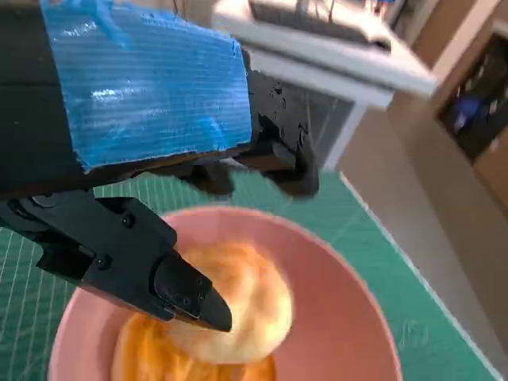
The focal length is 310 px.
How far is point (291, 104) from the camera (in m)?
0.119
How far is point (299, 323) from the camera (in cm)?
23.5
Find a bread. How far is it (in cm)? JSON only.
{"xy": [248, 279], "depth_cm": 18.3}
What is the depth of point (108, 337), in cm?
18.2
